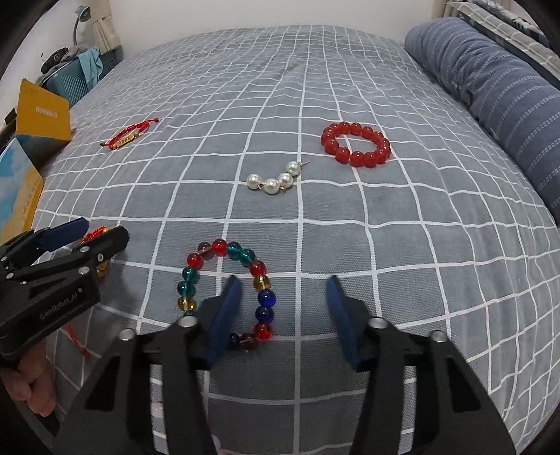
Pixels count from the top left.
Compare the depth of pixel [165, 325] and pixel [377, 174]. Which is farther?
pixel [377, 174]
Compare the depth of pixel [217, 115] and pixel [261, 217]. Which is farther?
pixel [217, 115]
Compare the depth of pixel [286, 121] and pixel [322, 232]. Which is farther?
pixel [286, 121]
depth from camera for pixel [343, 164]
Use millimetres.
178 mm
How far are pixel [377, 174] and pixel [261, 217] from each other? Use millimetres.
108 mm
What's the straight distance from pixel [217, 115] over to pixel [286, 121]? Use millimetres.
92 mm
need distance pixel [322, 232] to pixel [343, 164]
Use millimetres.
75 mm
